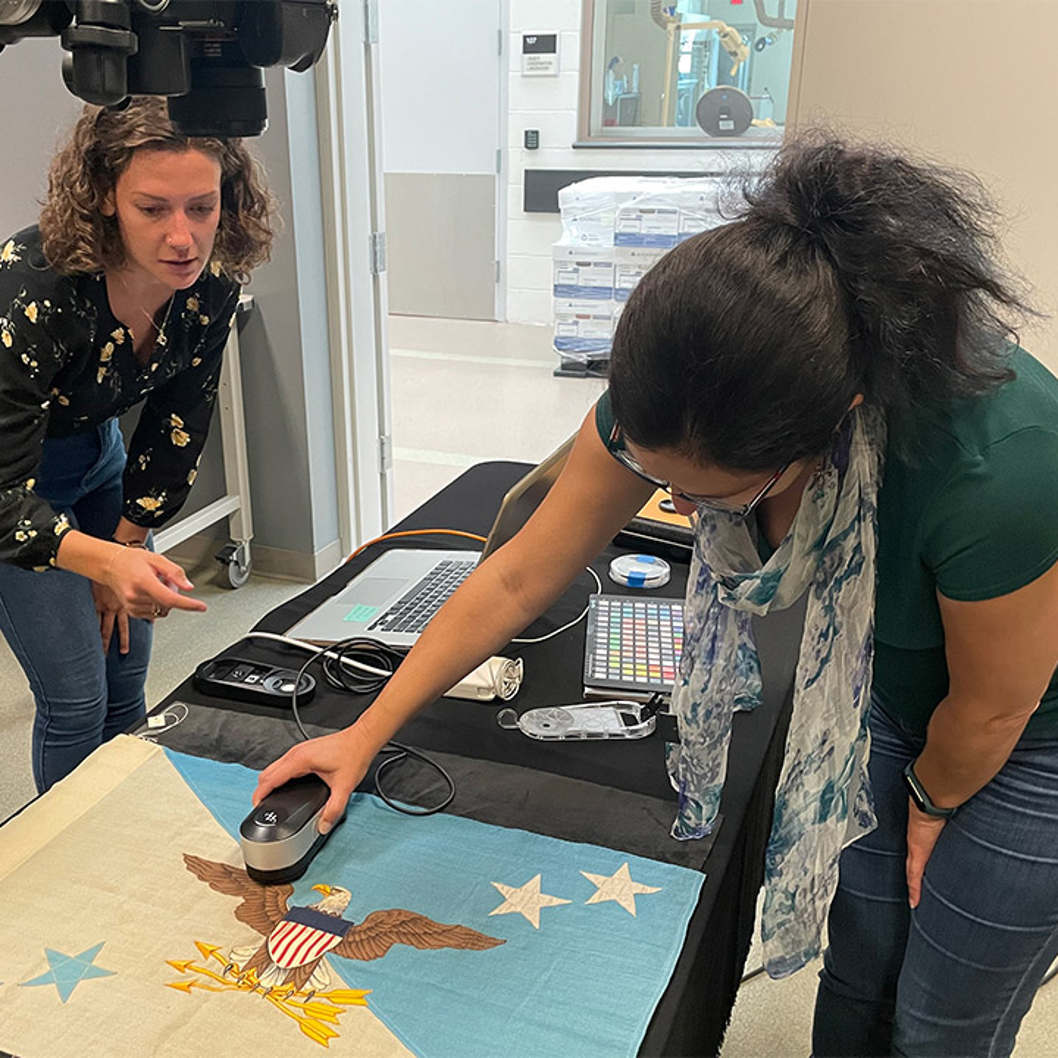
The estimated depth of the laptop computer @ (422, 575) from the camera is 199cm.
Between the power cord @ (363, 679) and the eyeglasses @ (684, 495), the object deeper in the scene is the power cord.
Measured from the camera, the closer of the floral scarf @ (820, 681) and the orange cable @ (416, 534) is the floral scarf.
